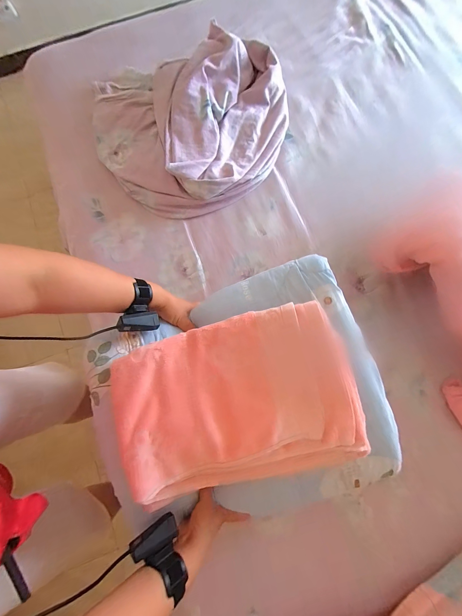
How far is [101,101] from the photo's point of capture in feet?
2.503

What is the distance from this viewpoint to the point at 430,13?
2.810 ft

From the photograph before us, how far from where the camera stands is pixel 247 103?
0.712 meters

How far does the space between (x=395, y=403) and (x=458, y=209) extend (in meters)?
0.451

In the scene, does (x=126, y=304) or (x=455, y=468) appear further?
(x=455, y=468)

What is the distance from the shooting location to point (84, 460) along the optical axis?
102.2cm

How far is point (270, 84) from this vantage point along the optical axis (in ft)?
2.282

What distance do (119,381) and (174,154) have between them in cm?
57.1

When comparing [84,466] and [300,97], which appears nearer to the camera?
[300,97]

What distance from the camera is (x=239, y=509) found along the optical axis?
1.600 ft

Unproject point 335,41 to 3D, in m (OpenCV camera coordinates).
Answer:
(0.334, -0.850, 0.821)

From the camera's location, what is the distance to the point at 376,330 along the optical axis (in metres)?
0.649

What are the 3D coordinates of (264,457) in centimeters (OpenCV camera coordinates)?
(5.1, 22.6, 38.9)

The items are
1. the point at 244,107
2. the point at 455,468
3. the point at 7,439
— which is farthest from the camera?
the point at 244,107

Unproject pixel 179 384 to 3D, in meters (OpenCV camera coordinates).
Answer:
(-0.085, 0.126, 0.425)

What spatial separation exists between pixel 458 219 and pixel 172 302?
21.47 inches

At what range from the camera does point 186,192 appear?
2.224 ft

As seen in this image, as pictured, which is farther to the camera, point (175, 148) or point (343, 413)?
point (175, 148)

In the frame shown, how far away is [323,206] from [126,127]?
0.584 m

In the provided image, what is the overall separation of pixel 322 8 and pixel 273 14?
0.157m

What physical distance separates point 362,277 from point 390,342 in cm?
17.7

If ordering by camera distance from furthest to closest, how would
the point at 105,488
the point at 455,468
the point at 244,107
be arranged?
the point at 105,488
the point at 244,107
the point at 455,468

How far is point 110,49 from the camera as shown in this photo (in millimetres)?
832
